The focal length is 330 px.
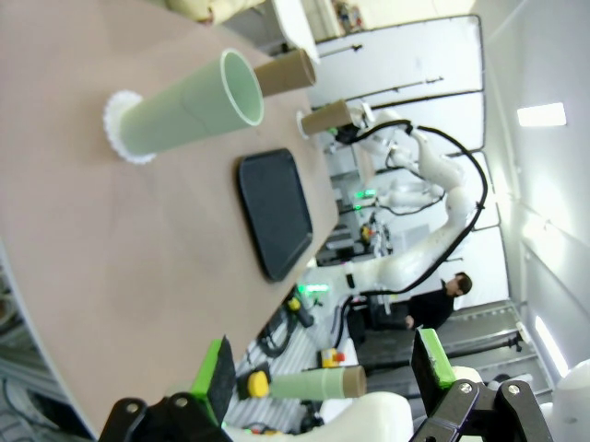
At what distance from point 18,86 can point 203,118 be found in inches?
7.98

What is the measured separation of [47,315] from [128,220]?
0.152 m

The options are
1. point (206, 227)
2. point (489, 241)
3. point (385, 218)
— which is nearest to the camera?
point (206, 227)

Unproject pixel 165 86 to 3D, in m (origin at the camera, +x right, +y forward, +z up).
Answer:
(-0.195, 0.455, 0.214)

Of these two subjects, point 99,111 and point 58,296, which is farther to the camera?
point 99,111

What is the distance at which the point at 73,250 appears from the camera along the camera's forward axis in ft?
0.917

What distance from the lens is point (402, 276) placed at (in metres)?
1.080

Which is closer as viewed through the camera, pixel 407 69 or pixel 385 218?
pixel 385 218

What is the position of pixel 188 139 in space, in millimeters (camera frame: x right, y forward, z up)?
(-119, 358, 98)

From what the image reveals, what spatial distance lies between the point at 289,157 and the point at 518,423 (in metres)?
0.857

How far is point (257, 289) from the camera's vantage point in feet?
2.009

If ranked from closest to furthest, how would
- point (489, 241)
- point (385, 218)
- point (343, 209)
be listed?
point (343, 209) < point (385, 218) < point (489, 241)

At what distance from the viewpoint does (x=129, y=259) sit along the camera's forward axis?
0.348 metres

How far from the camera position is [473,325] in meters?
3.928

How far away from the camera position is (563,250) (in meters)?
2.666

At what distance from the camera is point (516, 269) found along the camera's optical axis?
4065 mm

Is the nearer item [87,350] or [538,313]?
[87,350]

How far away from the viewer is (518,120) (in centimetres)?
322.1

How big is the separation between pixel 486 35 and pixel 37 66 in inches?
186.68

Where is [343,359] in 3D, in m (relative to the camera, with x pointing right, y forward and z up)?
(0.190, 1.220, -0.513)

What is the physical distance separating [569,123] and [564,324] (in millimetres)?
2095

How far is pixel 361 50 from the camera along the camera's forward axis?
11.637 feet

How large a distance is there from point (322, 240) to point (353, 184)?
73.36 inches
